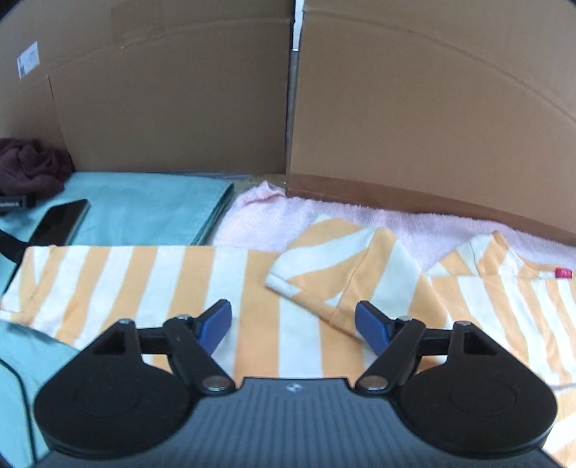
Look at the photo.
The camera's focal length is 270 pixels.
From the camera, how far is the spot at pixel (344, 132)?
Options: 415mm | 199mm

199mm

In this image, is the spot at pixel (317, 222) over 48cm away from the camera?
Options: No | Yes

No

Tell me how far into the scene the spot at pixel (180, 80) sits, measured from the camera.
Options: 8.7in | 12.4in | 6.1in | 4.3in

8.7in

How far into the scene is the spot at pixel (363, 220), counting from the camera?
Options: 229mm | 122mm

229mm

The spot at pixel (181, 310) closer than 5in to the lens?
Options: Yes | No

No

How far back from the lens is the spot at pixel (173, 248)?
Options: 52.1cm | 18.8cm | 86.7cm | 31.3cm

18.8cm

